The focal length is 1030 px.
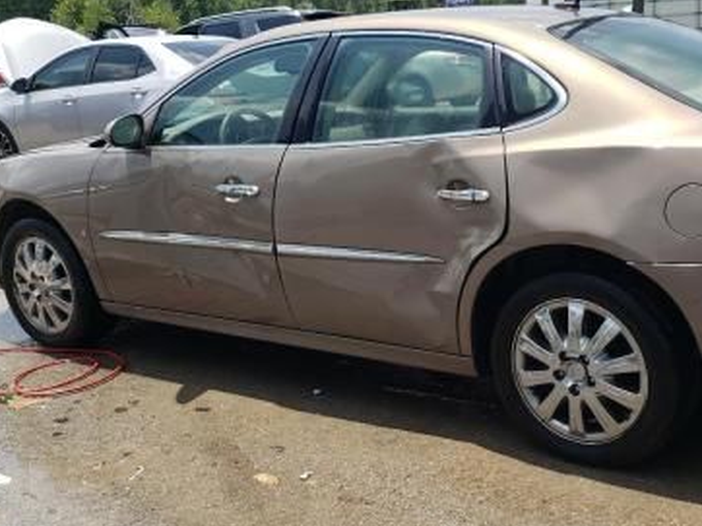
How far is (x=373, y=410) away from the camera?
4.44 meters

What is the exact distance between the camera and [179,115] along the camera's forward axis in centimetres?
480

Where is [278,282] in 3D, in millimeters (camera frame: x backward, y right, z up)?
(-4358, -300, -81)

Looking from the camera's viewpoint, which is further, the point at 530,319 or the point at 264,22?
the point at 264,22

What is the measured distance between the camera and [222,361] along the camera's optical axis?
525 cm

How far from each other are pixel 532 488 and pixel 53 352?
9.83ft

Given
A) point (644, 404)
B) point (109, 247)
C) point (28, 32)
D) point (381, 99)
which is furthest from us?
point (28, 32)

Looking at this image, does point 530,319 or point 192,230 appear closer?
point 530,319

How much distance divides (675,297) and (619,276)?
0.23 metres

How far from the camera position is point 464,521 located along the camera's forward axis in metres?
3.39

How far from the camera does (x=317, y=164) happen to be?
13.6 feet

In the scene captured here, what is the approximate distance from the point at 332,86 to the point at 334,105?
0.09 meters

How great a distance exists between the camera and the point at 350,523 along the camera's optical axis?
136 inches

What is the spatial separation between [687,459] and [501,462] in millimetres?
681

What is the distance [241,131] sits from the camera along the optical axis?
4.52 meters

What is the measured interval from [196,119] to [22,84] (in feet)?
24.0

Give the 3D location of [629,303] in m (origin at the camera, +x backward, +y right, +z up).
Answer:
(-3.34, 0.92, -0.14)

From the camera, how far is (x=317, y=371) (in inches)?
196

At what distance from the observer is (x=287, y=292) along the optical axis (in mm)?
4338

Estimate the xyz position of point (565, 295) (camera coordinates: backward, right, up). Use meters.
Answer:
(-3.49, 0.74, -0.11)

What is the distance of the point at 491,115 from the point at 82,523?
6.61 ft

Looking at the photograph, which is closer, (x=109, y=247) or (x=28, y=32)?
(x=109, y=247)

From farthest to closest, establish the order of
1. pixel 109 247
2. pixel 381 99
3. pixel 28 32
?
pixel 28 32 → pixel 109 247 → pixel 381 99
